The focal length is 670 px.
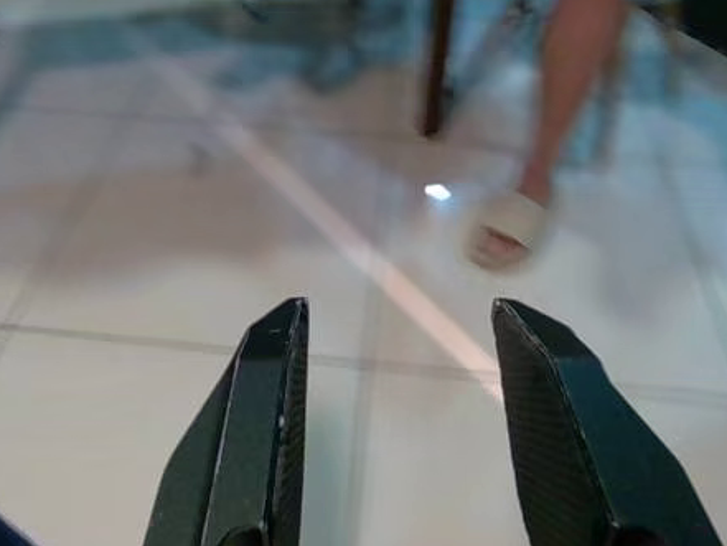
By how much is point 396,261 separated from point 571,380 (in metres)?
1.120

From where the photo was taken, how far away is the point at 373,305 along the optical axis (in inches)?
44.52

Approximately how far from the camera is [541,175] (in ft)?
4.039

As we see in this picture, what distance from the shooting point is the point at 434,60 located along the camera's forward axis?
4.312 feet

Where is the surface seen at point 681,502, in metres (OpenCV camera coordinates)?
(0.032, 0.023, 0.071)

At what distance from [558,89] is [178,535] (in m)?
1.126

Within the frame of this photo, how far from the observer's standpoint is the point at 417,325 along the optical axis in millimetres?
1109

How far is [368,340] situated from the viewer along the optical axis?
1.082 meters

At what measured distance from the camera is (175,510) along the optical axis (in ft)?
0.238

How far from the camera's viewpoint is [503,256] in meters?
1.179

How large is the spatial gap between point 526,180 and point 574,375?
120.1cm

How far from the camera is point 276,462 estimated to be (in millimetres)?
75

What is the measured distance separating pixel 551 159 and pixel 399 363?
0.470m

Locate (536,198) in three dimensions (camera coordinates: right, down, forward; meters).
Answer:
(0.317, -0.137, 1.238)

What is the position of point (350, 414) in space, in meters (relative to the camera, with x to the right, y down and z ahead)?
(-0.020, 0.204, 0.994)

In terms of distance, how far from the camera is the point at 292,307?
107 millimetres
